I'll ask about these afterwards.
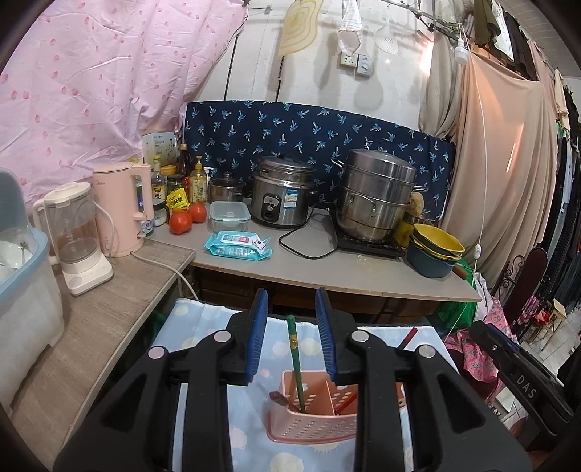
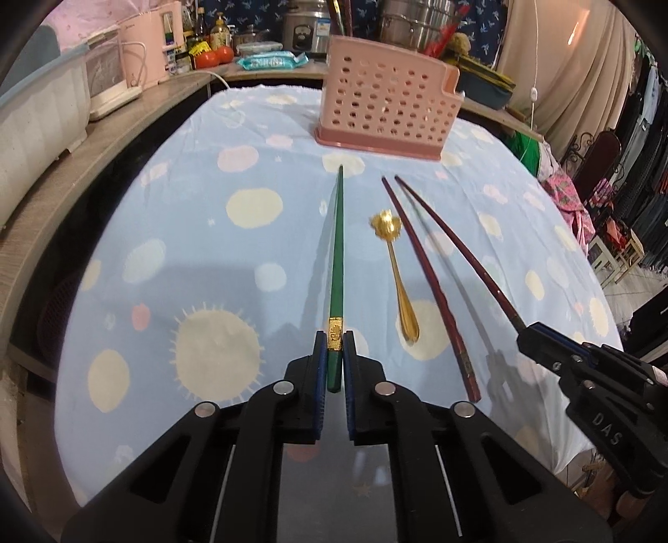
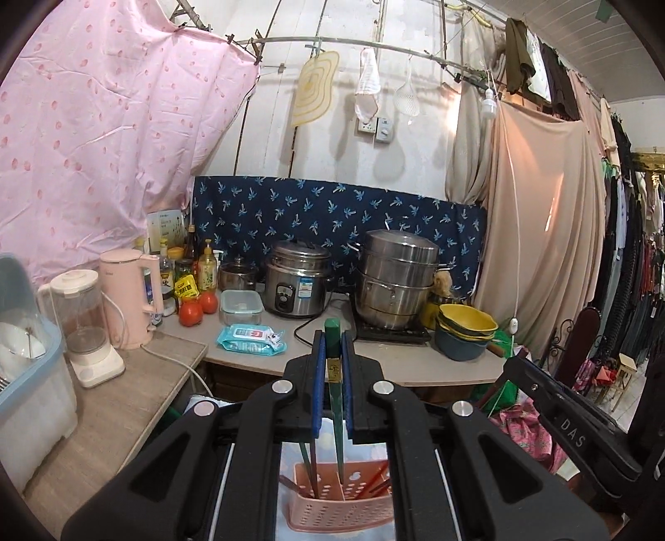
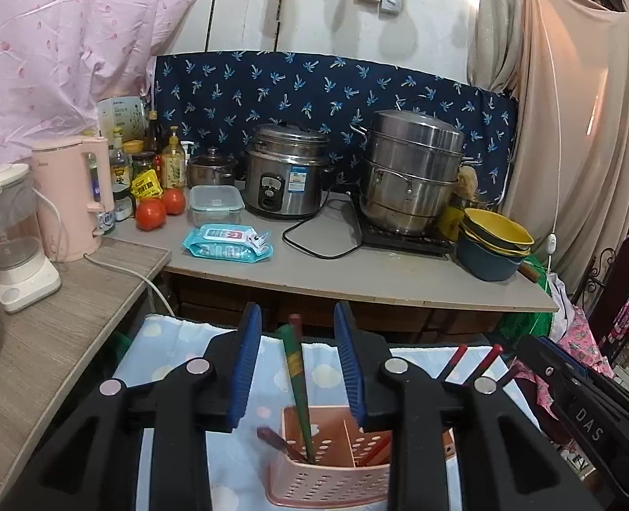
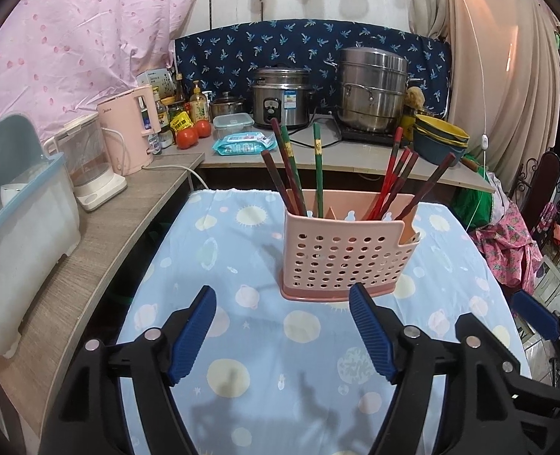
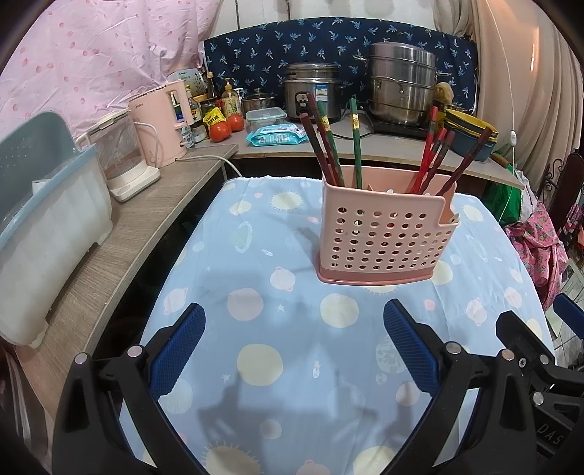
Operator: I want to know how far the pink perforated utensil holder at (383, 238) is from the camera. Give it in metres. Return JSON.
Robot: {"estimate_m": 0.244}
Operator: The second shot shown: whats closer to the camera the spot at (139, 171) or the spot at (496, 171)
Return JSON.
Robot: {"estimate": "spot at (139, 171)"}
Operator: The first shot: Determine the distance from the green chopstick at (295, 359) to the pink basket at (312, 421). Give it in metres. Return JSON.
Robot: {"estimate_m": 0.082}
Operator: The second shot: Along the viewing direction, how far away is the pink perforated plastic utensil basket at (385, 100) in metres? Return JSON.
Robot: {"estimate_m": 0.256}
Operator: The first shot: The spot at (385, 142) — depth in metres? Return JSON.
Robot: {"estimate_m": 0.958}
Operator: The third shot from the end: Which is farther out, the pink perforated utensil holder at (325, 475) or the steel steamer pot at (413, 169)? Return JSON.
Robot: {"estimate": "steel steamer pot"}
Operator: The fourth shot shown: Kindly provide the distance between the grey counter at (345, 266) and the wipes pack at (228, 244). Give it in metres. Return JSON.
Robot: {"estimate_m": 0.273}
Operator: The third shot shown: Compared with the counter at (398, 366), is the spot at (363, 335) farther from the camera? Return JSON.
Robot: {"estimate": true}
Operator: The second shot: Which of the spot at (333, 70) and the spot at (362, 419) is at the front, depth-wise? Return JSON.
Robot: {"estimate": "spot at (362, 419)"}
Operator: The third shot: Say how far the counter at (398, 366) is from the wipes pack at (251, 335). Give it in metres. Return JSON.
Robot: {"estimate_m": 0.450}
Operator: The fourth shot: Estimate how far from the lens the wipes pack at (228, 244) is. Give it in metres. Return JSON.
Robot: {"estimate_m": 0.636}
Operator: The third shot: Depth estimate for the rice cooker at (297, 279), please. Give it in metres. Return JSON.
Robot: {"estimate_m": 0.884}
